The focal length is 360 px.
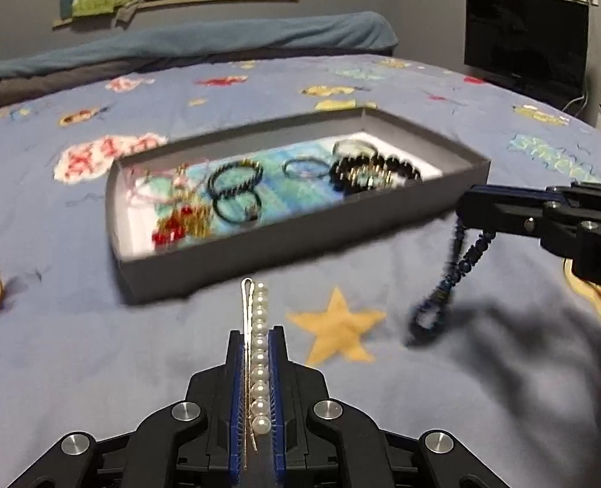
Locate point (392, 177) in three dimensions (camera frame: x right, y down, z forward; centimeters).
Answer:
(8.5, -6.1, 32.1)

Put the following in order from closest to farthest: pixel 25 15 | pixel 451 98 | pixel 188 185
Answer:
pixel 188 185, pixel 451 98, pixel 25 15

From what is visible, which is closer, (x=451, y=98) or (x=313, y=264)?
(x=313, y=264)

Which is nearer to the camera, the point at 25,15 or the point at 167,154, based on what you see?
the point at 167,154

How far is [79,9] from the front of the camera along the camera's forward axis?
1508mm

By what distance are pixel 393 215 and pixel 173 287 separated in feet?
0.490

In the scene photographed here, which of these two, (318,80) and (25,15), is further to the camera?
(25,15)

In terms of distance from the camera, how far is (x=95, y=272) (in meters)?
0.210

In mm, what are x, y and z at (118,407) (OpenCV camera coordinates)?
(-77, 71, 129)

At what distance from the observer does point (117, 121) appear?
0.527 metres

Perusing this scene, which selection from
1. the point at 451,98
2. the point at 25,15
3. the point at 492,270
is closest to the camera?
the point at 492,270

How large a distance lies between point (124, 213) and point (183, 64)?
3.319 ft

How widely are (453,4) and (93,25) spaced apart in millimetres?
2137

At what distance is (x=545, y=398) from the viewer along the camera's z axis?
5.54 inches

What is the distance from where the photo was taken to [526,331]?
0.172 m

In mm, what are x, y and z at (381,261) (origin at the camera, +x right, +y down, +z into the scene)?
(50, 10, 220)

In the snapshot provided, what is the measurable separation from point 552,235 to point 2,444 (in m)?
0.241

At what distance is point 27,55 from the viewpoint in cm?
152.1

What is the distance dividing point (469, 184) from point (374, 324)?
158 mm

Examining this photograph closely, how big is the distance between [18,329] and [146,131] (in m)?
0.384

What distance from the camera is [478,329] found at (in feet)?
0.580

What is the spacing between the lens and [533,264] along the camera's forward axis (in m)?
0.210

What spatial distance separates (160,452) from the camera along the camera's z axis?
0.061m
